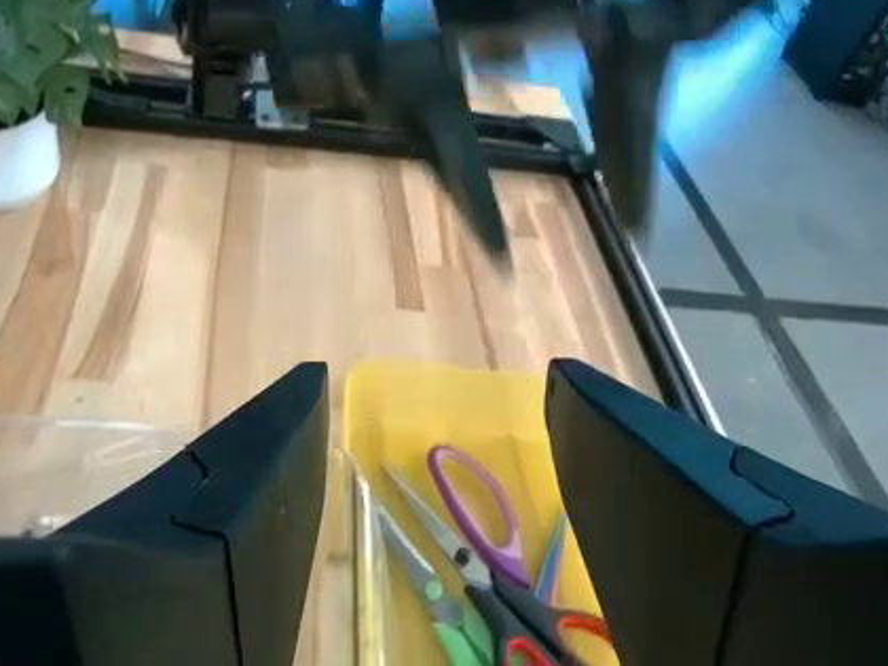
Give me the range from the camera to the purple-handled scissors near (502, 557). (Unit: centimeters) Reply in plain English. Relative to the camera, the purple-handled scissors near (502, 557) sits at a depth of 41.7 cm.
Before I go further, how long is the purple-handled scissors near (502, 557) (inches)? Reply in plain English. Measured along its longest side, the purple-handled scissors near (502, 557) is about 4.0 in.
